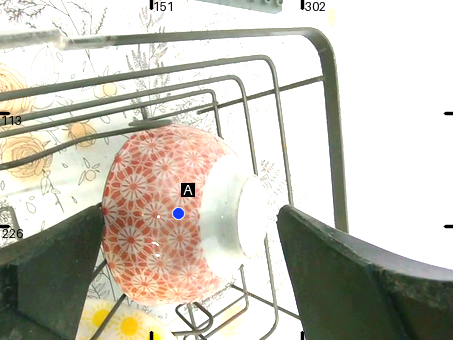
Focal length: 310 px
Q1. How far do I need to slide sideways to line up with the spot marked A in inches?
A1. left by 0.2

